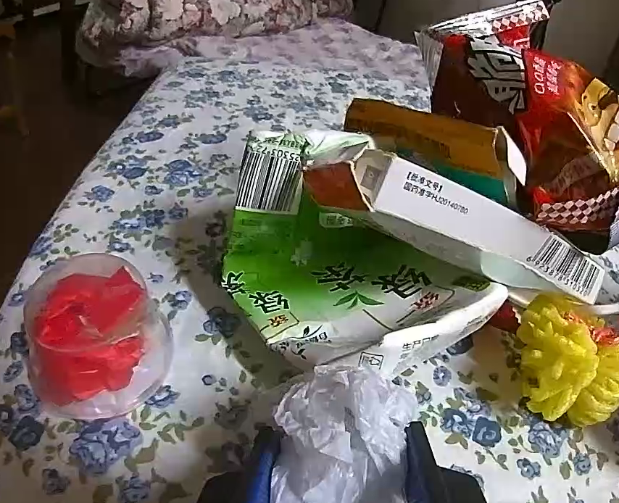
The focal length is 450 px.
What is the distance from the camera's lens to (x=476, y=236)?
0.125 meters

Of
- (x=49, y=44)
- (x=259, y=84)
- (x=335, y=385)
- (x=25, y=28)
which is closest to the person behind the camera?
(x=335, y=385)

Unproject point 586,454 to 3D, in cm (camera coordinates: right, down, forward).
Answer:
(11.2, 7.8, 14.1)

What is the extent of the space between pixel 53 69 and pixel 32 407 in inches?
83.31

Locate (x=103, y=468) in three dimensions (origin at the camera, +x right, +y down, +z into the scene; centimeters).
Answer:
(-6.7, 6.6, 11.9)

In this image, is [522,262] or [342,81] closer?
[522,262]

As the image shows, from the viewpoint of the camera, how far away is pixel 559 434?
5.81 inches

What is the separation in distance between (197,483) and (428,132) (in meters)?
0.146

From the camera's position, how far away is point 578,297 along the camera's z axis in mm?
142

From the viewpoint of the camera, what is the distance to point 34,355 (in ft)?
0.405

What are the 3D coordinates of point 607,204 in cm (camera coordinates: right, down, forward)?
(9.4, -1.9, 12.0)

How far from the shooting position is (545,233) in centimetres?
13.1

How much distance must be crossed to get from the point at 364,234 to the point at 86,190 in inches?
6.00

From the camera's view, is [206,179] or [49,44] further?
[49,44]

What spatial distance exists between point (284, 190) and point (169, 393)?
81 millimetres

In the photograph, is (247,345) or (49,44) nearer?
(247,345)

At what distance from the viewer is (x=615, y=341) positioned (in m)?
0.141

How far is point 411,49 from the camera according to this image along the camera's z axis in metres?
1.242

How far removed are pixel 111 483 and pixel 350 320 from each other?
95 mm

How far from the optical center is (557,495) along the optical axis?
12.8 cm

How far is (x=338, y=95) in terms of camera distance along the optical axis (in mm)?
362

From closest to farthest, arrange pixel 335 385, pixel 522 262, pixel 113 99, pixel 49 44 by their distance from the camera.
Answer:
pixel 335 385 → pixel 522 262 → pixel 113 99 → pixel 49 44

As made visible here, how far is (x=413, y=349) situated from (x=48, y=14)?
350.5 cm
